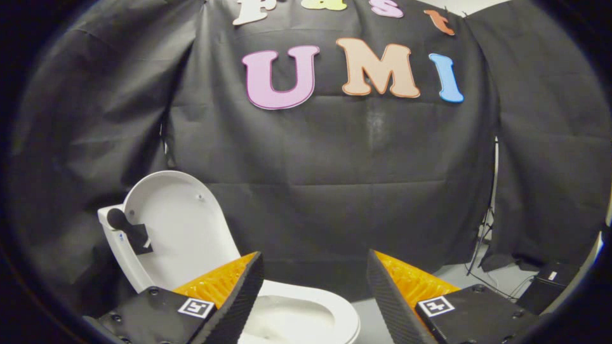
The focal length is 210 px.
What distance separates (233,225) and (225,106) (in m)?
0.561

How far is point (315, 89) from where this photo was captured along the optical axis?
2.390 ft

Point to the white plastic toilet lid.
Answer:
(179, 225)

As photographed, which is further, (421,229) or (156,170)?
(421,229)

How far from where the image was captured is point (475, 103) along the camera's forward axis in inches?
26.83

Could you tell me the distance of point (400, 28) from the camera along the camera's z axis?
0.671 m

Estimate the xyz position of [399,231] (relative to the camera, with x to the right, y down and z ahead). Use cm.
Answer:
(37.9, 28.1, 75.5)

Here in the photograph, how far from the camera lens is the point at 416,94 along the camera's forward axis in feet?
2.295

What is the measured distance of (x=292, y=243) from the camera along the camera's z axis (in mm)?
789

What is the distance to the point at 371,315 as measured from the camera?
2.185 ft

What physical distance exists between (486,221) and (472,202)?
0.261m

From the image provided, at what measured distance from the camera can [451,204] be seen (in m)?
0.738

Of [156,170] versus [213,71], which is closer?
[156,170]

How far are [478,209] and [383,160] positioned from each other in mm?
657

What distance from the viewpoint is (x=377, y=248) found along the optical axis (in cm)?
76.6

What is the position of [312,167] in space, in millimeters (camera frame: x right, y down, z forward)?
(24, -17, 758)

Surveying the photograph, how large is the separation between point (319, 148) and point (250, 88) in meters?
0.395
